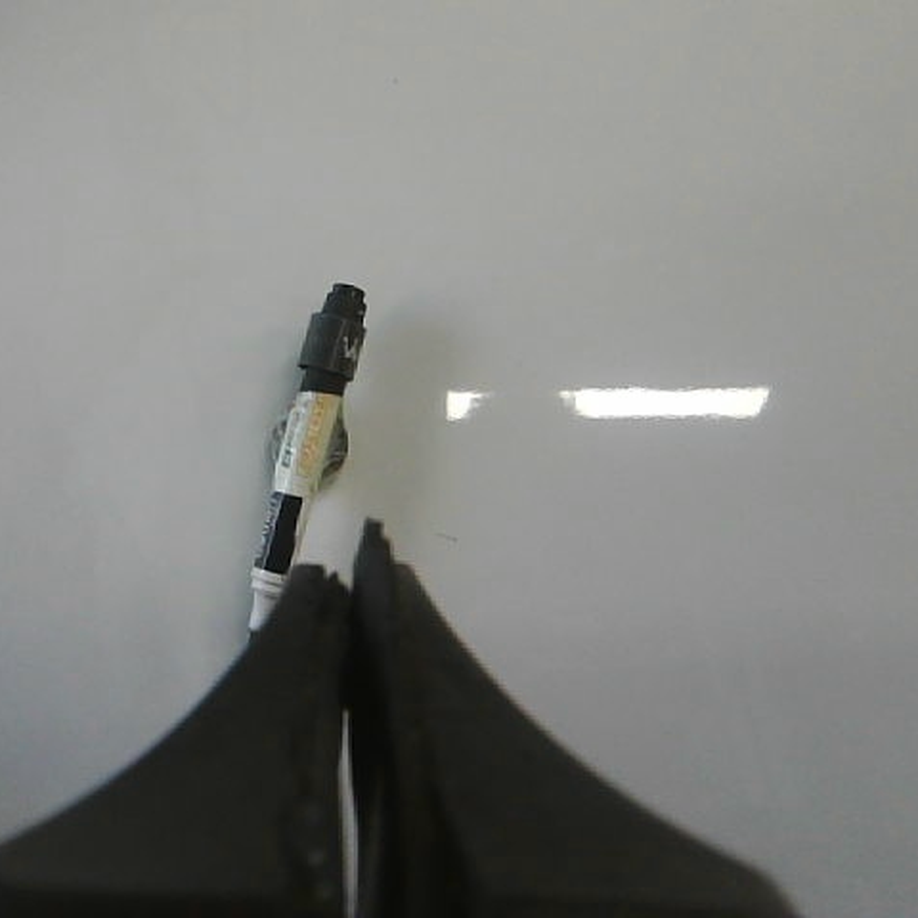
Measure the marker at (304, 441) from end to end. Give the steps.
Actual size ≈ 13.2 cm
Endpoints: (251, 630), (349, 286)
Size in pixels = √((349 − 251)² + (630 − 286)²) = 358 px
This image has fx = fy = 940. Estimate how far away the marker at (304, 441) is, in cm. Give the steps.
Distance = focal length × actual size ÷ size in pixels = 940 × 13.2 ÷ 358 = 34.7 cm
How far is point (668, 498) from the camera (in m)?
0.358
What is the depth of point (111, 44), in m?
0.391
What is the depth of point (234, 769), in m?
0.072
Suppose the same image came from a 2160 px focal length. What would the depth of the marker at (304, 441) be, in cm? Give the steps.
Distance = focal length × actual size ÷ size in pixels = 2160 × 13.2 ÷ 358 = 79.6 cm
